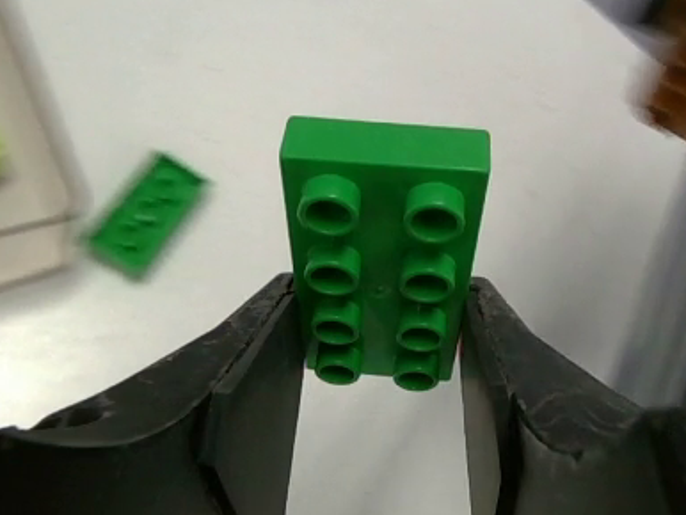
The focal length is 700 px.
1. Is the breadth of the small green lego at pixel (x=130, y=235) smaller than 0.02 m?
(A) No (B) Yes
(A)
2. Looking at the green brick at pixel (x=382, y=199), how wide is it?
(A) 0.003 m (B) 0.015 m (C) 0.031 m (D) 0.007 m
(C)
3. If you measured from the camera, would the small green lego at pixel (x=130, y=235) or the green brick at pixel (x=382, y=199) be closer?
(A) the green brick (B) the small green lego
(A)
